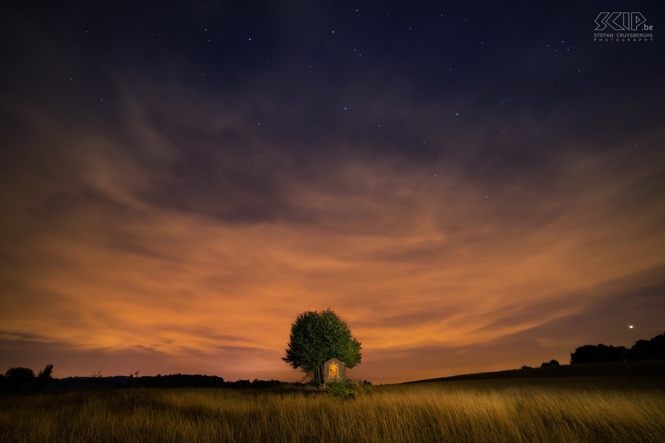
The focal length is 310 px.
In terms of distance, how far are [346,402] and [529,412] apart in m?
8.01

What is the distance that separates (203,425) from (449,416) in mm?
8659

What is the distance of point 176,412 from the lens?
534 inches

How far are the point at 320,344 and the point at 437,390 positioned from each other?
23208 millimetres

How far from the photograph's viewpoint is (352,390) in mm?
20078

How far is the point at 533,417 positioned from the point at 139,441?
13.1m

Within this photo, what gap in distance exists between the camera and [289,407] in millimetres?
14062

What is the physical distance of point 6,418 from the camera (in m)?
11.6

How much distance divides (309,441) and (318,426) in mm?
1673

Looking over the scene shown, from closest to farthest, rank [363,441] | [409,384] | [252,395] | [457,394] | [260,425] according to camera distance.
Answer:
1. [363,441]
2. [260,425]
3. [457,394]
4. [252,395]
5. [409,384]

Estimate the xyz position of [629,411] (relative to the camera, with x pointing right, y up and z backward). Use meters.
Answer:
(10.77, -6.89, -11.38)

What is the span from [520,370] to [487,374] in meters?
7.05

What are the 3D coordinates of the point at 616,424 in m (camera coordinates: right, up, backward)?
(9.01, -6.45, -9.95)

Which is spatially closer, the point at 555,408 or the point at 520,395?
the point at 555,408

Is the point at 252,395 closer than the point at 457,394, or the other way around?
the point at 457,394

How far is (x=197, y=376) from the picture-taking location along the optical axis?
58625 mm

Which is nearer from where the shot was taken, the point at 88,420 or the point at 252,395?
the point at 88,420

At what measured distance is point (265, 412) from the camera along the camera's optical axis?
13.1 metres

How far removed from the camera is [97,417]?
11.8m

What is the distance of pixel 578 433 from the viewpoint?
9.63 meters

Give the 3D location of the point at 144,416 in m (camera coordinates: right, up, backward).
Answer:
(-7.42, -7.70, -12.42)

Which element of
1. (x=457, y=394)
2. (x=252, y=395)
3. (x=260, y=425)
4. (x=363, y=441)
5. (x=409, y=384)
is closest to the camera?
(x=363, y=441)

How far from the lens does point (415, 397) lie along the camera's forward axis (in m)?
16.4
